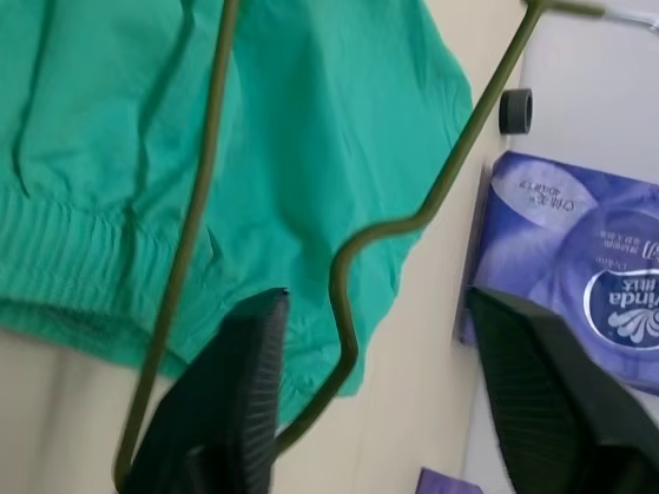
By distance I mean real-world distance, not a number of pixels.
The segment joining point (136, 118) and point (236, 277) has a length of 65 mm.
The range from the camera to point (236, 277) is 162 mm.
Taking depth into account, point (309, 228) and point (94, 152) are 101 mm apart.
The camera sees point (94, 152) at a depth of 106 mm.
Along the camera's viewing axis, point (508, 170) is 553 mm out.
